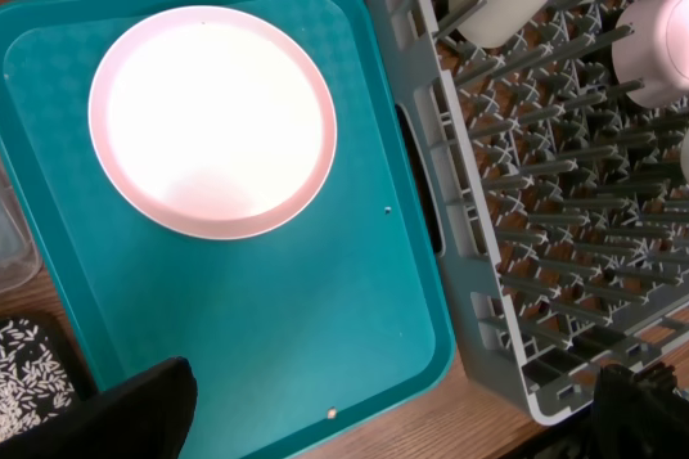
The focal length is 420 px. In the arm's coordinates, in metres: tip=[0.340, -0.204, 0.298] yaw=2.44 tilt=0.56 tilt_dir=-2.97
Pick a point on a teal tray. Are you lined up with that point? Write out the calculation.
Teal tray: at (298, 310)
Where the gripper would land: (268, 256)
Offset right in the picture: about 0.027 m
Offset up in the picture: about -0.051 m
Picture right, in the arm's axes = (cos(yaw), sin(yaw)) = (cos(2.44), sin(2.44)) = (-0.764, 0.645)
Picture up, in the arm's axes = (-sin(yaw), cos(yaw)) = (-0.645, -0.764)
Move = offset right * picture right + offset up * picture up = 0.027 * (-0.764, 0.645) + (-0.051) * (-0.645, -0.764) = (0.012, 0.056) m
New position = tip + move = (0.340, -0.204) + (0.012, 0.056) = (0.352, -0.148) m
Distance to move = sqrt(0.012^2 + 0.056^2) = 0.057 m
Lined up (within 0.02 m)? 0.057 >= 0.02, so no
